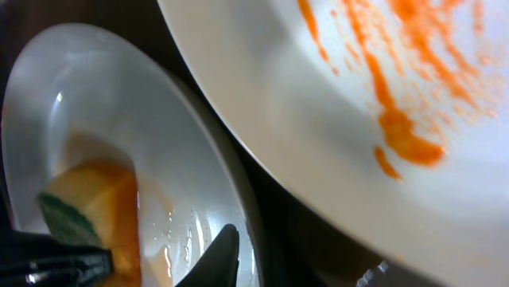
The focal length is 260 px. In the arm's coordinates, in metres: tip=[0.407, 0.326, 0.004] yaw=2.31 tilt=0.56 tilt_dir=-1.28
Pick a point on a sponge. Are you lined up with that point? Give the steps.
Sponge: at (87, 202)
Going straight down, the gripper lands at: (257, 232)
Gap right in the picture: about -0.081 m
Gap up in the picture: about 0.001 m
Picture right, in the arm's axes = (cos(yaw), sin(yaw)) = (cos(2.31), sin(2.31)) = (-0.674, 0.739)
Picture up, in the arm's axes = (-sin(yaw), cos(yaw)) = (-0.739, -0.674)
Move = gap right * picture right + gap up * picture up = -0.081 * (-0.674, 0.739) + 0.001 * (-0.739, -0.674) = (0.054, -0.061) m
Goal = tip + move = (0.407, 0.326) + (0.054, -0.061) = (0.461, 0.265) m
Length of the move = sqrt(0.054^2 + (-0.061)^2) = 0.081 m
Lined up (within 0.02 m)? 0.081 >= 0.02, so no
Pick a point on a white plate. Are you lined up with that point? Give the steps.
White plate: at (294, 111)
Going straight down, the gripper lands at: (257, 232)
Gap right in the picture: about 0.017 m
Gap up in the picture: about 0.047 m
Picture right, in the arm's axes = (cos(yaw), sin(yaw)) = (cos(2.31), sin(2.31)) = (-0.674, 0.739)
Picture up, in the arm's axes = (-sin(yaw), cos(yaw)) = (-0.739, -0.674)
Move = gap right * picture right + gap up * picture up = 0.017 * (-0.674, 0.739) + 0.047 * (-0.739, -0.674) = (-0.046, -0.019) m
Goal = tip + move = (0.407, 0.326) + (-0.046, -0.019) = (0.361, 0.307) m
Length of the move = sqrt((-0.046)^2 + (-0.019)^2) = 0.050 m
Lined up (within 0.02 m)? 0.050 >= 0.02, so no
